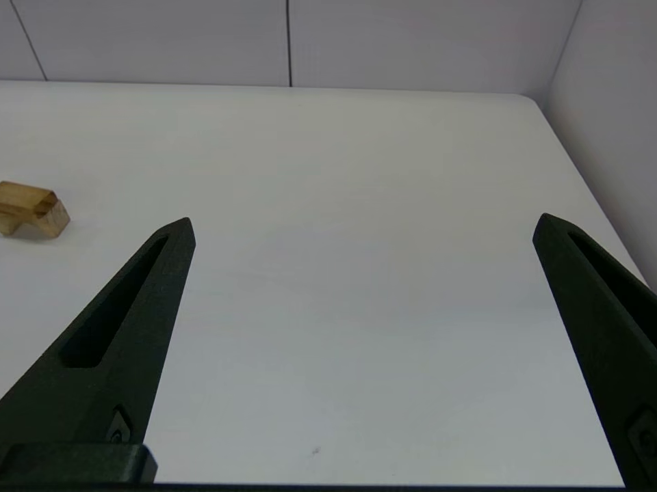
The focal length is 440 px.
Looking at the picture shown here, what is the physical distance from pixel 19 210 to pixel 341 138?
367 mm

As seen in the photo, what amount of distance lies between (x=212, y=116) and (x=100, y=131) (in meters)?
0.150

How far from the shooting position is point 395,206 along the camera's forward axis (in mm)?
473

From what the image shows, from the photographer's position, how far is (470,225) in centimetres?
45.2

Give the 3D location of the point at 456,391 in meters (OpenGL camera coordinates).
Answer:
(0.092, -0.104, -0.316)

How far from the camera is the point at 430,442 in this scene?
0.289 metres

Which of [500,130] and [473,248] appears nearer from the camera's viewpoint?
[473,248]

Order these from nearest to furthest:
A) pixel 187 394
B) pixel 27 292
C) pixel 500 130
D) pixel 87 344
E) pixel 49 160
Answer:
pixel 87 344
pixel 187 394
pixel 27 292
pixel 49 160
pixel 500 130

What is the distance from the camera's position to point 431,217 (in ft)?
1.510

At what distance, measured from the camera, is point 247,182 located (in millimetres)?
502

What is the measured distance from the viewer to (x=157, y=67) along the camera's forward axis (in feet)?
2.211

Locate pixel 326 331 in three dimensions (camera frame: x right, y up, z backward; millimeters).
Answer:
(-1, -68, -354)

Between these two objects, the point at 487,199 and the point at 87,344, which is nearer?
the point at 87,344

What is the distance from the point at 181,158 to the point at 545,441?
470 mm

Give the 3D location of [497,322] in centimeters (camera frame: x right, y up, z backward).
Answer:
(13.8, -6.2, -36.2)

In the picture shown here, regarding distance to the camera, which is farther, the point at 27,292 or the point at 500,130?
the point at 500,130

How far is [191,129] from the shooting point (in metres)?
0.592

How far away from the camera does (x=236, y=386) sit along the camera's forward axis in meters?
0.316

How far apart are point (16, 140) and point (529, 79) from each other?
72.5cm

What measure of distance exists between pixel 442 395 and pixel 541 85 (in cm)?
55.5

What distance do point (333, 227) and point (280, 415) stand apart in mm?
201

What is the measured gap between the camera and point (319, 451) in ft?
0.929

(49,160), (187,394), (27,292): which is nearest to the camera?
(187,394)
